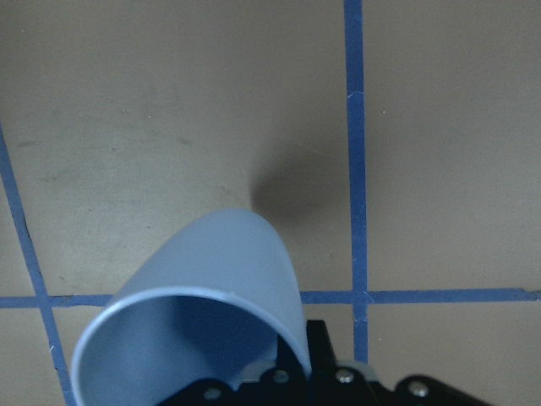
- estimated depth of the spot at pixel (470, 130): 23.0 cm
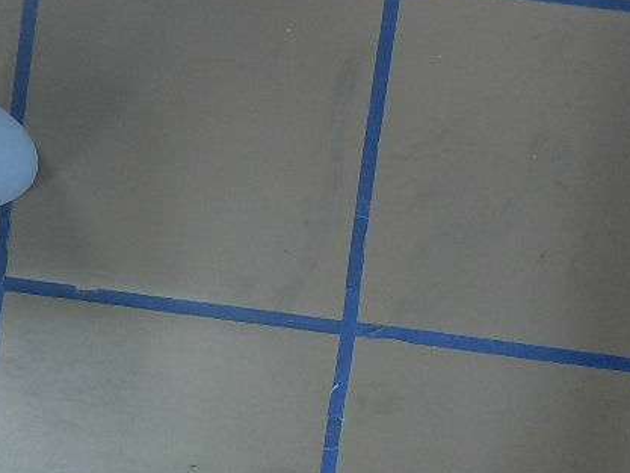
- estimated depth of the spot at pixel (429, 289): 47.9 cm
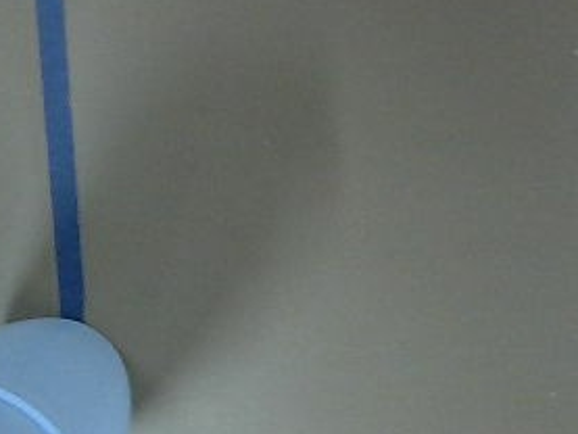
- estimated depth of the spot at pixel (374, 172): 35.9 cm
